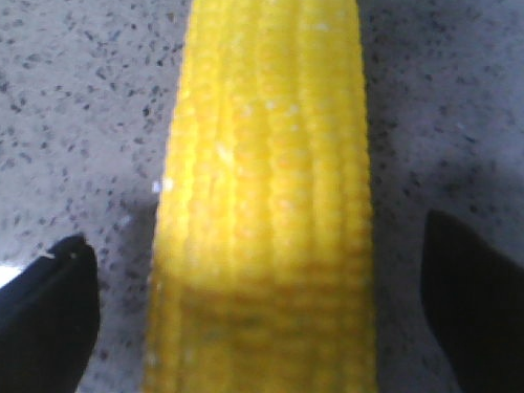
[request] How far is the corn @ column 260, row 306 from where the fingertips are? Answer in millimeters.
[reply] Looks like 18 mm.
